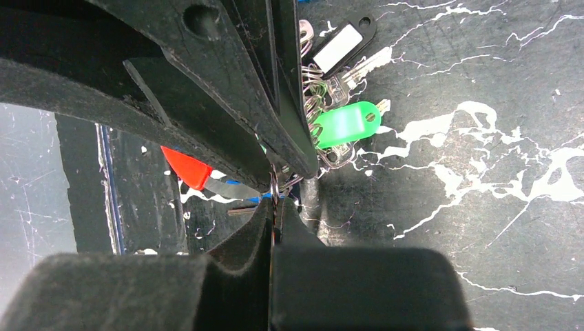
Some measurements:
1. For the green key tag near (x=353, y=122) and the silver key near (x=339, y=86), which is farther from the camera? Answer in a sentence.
The more distant is the silver key.
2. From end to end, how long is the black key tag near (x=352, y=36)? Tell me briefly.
Maybe 42 millimeters.
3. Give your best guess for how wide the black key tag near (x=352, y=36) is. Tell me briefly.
Probably around 19 millimeters.
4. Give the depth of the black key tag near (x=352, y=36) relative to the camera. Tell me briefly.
Roughly 176 millimeters from the viewpoint.
